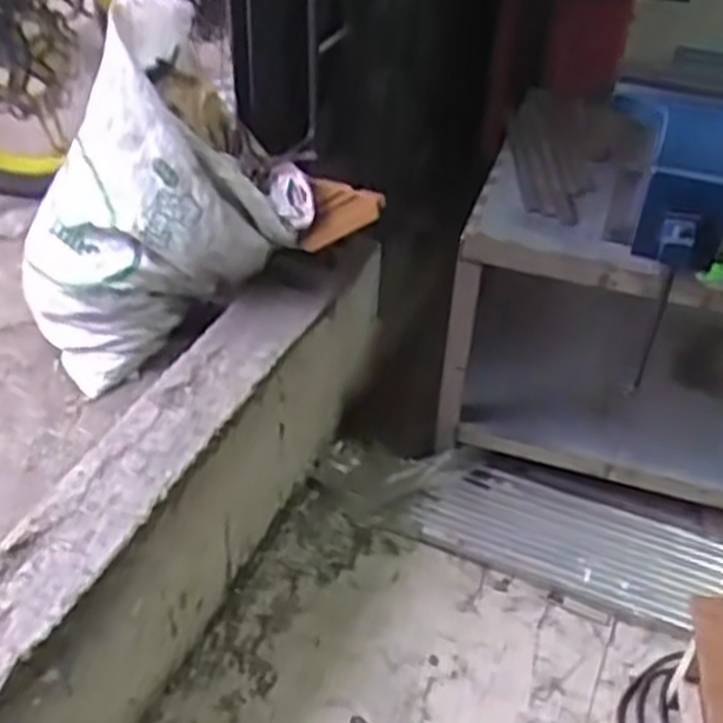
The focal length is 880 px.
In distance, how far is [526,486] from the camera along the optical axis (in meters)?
1.68

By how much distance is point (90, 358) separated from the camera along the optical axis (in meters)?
1.50

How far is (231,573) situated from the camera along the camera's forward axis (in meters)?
1.46

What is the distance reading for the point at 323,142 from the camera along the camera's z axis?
1692mm

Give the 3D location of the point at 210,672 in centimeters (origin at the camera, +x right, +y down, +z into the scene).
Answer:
(-23.8, 48.9, 138.3)

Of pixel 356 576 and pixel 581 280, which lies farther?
pixel 356 576

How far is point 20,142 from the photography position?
1855 mm

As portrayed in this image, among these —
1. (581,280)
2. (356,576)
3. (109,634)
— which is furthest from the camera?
(356,576)

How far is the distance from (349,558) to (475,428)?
0.33 meters

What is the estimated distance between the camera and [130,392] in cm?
148.0

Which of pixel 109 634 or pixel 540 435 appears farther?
pixel 540 435

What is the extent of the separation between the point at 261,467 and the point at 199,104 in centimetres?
59.4

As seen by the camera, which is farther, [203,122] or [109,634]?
[203,122]

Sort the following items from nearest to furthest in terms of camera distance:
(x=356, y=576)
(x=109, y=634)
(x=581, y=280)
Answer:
1. (x=109, y=634)
2. (x=581, y=280)
3. (x=356, y=576)

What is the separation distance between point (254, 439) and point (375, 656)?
0.40 meters

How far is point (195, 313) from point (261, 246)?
10.90 inches

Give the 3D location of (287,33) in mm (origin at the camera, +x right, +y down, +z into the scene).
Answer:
(-109, -483, 1311)

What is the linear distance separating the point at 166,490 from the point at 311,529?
1.513 ft

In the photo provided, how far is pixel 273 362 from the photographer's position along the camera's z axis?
1379 mm

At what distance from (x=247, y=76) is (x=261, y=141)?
113 mm

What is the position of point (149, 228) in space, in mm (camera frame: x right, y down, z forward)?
(-328, -206, 1378)

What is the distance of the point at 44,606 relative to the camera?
1.02 m

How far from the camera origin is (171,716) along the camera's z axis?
132.2 centimetres
